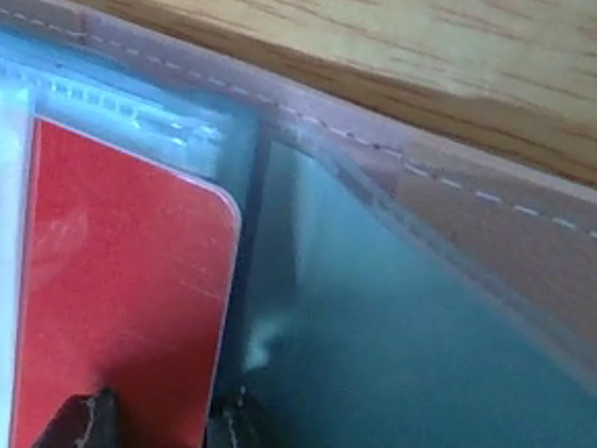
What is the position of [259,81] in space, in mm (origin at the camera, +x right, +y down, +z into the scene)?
(-4, -15, 84)

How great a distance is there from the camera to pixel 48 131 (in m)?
0.085

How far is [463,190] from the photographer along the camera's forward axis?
0.078 meters

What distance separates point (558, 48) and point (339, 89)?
0.80 inches

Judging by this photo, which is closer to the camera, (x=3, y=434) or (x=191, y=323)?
(x=191, y=323)

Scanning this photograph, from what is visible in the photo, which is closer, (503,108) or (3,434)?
(503,108)

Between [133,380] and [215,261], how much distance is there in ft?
0.064

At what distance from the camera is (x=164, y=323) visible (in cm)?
8.6

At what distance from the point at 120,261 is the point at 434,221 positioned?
0.032 meters

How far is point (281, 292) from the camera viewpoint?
0.089 metres

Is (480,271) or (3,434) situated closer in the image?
(480,271)

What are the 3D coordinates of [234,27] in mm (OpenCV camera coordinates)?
(-7, -20, 83)

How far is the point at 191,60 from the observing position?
3.43 inches

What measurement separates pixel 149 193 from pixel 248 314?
0.019m

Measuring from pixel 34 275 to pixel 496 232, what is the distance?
2.00 inches

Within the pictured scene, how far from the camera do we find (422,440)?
0.088 meters

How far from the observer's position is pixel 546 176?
0.073m

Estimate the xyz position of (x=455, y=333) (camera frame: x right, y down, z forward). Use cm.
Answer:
(1.5, 1.0, 8.2)

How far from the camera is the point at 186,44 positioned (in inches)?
3.42

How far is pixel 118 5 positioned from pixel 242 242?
0.031m

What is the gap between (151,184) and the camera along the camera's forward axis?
8.1 centimetres
